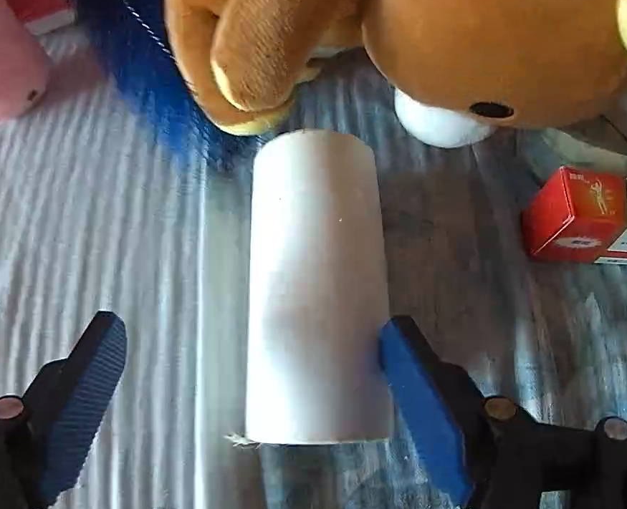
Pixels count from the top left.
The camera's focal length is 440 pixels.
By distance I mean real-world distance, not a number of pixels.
d(the point at x=233, y=356, the point at x=554, y=437):
4.5 in
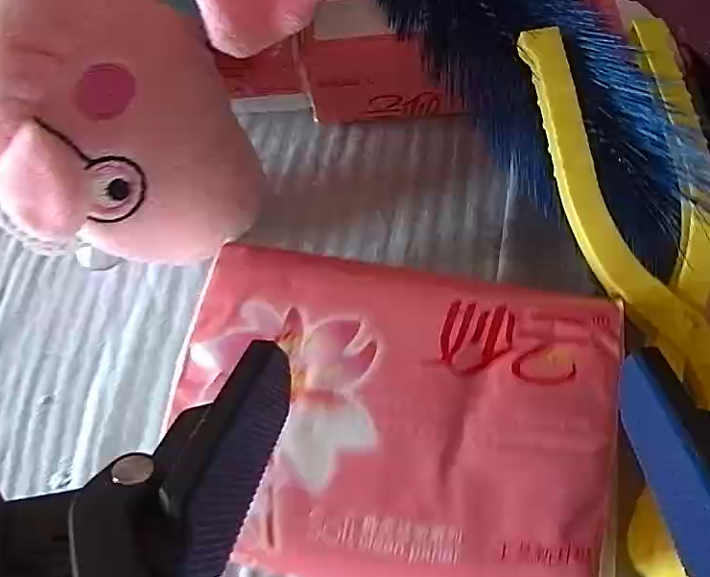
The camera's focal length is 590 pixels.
d(the point at x=465, y=80, the point at x=153, y=205):
4.4 in
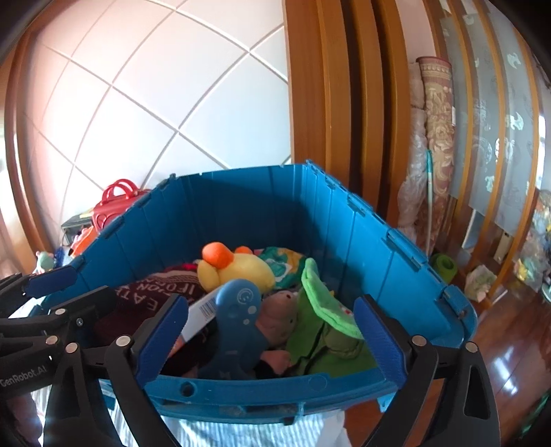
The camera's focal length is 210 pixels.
d(the point at x=198, y=297, the point at x=411, y=253):
10.1 in
